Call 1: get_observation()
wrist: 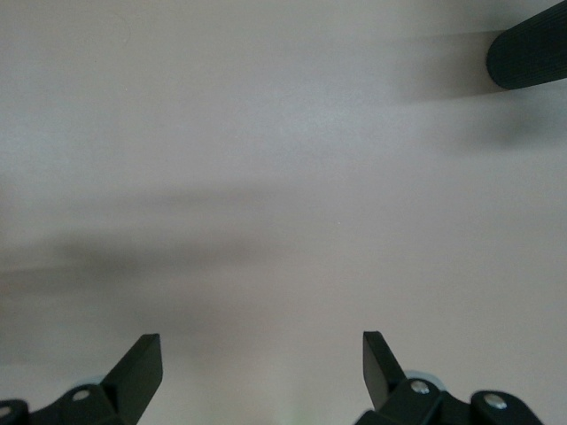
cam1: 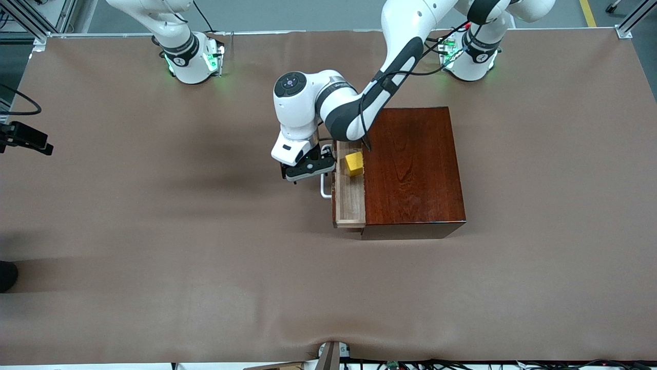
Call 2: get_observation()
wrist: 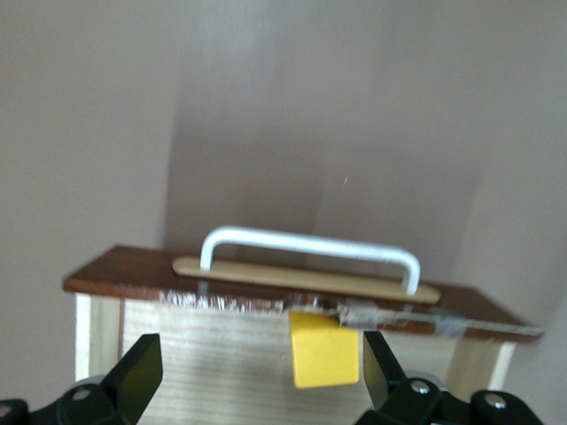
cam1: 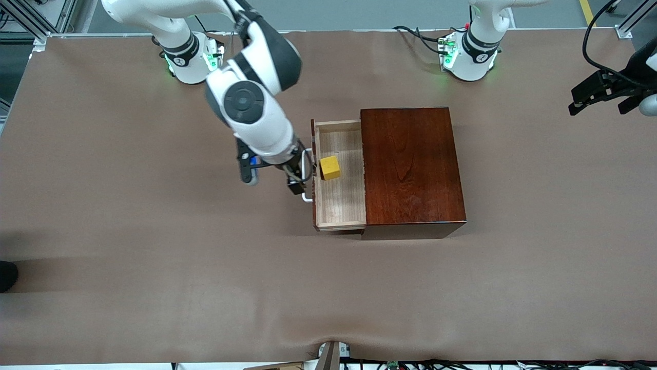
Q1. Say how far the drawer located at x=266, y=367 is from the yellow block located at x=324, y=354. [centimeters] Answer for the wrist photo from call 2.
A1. 8.4 centimeters

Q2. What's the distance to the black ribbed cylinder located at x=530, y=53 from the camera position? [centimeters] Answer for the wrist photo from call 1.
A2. 47.2 centimeters

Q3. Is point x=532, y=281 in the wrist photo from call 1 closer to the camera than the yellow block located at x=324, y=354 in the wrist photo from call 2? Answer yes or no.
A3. No

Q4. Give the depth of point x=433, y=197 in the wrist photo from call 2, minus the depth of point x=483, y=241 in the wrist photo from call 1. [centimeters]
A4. -22.7 centimeters

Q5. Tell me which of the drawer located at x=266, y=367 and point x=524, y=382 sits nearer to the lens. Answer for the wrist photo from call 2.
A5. The drawer located at x=266, y=367

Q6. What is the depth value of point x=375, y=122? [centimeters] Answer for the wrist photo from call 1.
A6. 57.9 centimeters

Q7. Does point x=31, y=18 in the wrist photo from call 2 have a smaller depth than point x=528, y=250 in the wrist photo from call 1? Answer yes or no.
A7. Yes

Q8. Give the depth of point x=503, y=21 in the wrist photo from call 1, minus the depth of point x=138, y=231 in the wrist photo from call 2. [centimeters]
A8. 16.7 centimeters

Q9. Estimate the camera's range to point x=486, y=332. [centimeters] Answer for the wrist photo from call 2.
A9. 23.0 centimeters

